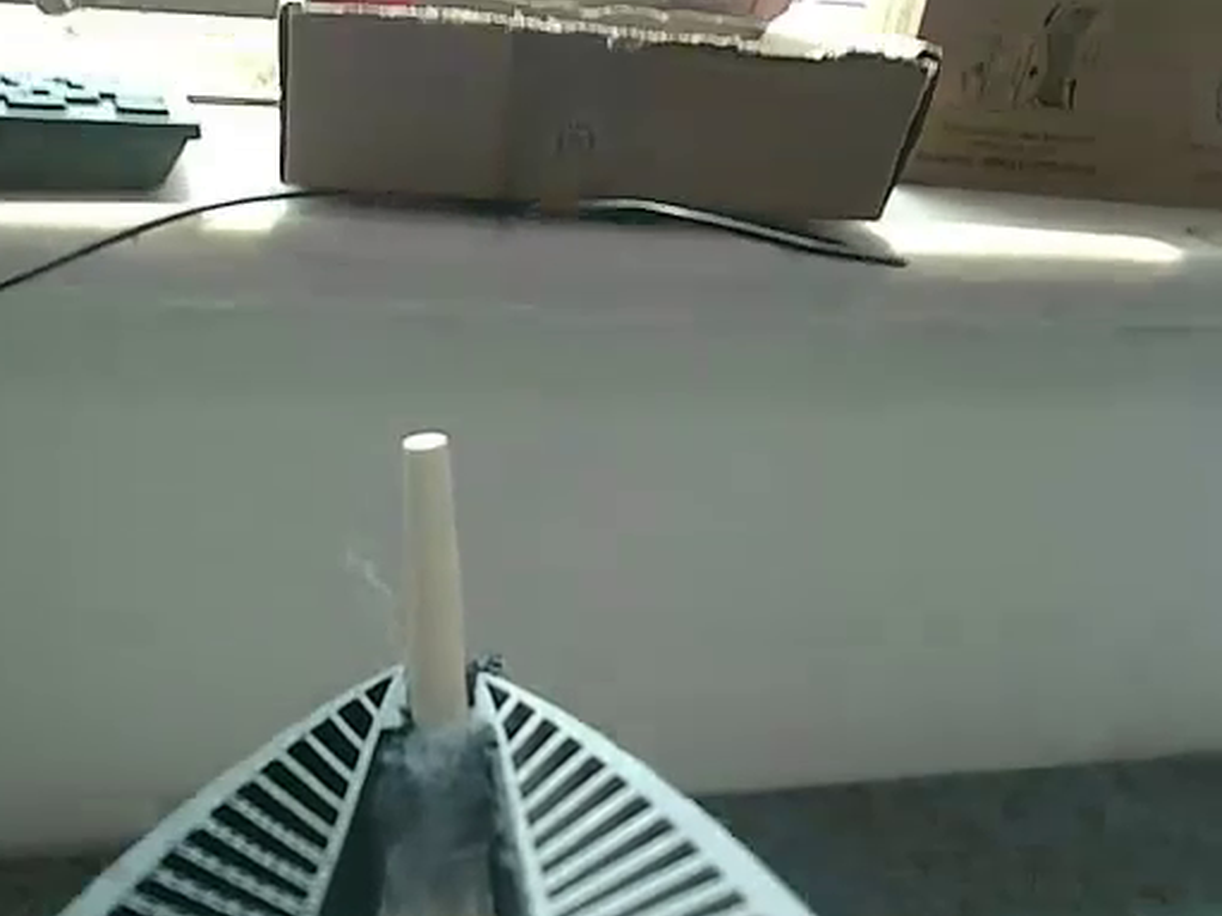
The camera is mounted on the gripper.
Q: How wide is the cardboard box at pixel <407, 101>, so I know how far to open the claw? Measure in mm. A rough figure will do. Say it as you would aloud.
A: forty-seven millimetres
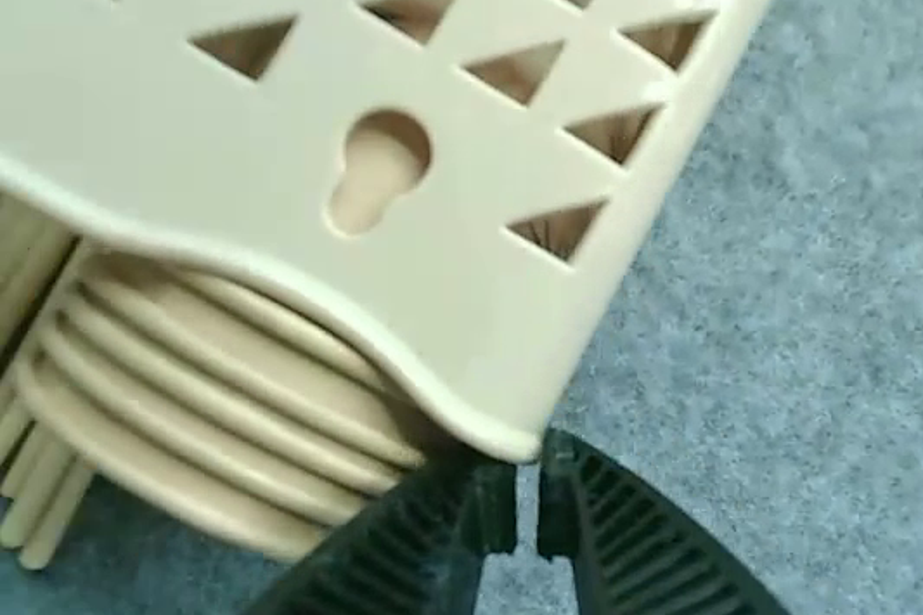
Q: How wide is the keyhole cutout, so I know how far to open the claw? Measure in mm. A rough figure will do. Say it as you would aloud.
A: eleven millimetres
